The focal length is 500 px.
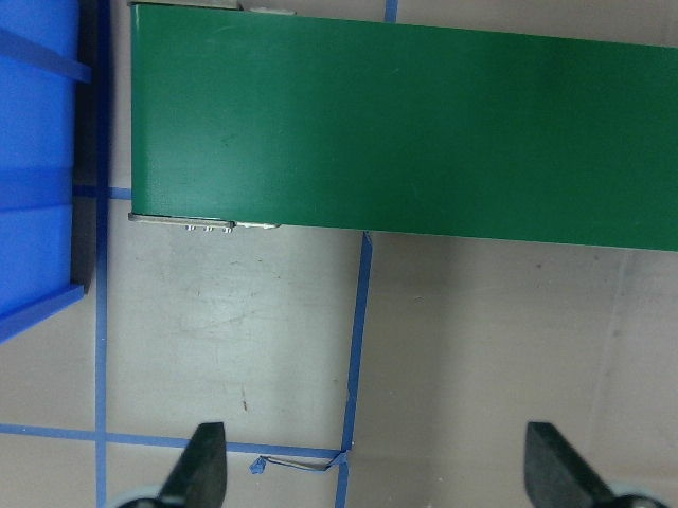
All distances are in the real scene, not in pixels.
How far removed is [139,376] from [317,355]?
17.6 cm

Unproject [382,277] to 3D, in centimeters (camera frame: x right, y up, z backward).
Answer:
(3.3, -2.2, -46.5)

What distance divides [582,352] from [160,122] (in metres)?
0.433

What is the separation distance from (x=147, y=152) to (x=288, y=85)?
0.118 metres

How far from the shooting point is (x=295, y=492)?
513 millimetres

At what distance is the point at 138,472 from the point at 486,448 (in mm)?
358

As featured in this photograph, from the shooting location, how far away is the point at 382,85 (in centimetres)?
37.3

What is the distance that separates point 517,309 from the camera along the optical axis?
47.3 centimetres

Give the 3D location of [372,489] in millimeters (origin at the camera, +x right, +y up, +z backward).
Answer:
(26, -245, -514)

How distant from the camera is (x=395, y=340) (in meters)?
0.479

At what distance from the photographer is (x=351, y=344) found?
0.479 meters

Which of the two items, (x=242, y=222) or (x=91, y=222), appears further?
(x=91, y=222)

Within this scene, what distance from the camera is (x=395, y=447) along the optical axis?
50.4cm

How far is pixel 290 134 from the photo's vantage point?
0.376 meters

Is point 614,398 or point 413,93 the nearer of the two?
point 413,93

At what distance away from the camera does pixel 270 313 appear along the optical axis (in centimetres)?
47.2

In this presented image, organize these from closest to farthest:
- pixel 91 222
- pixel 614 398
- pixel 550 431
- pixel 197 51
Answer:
pixel 550 431 < pixel 197 51 < pixel 91 222 < pixel 614 398

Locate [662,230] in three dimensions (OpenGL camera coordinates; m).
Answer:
(0.254, 0.019, -0.398)

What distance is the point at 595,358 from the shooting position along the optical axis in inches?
19.09

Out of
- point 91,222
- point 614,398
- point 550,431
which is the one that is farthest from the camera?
point 614,398

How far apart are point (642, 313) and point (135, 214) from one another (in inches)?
18.32

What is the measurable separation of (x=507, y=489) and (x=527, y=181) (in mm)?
331
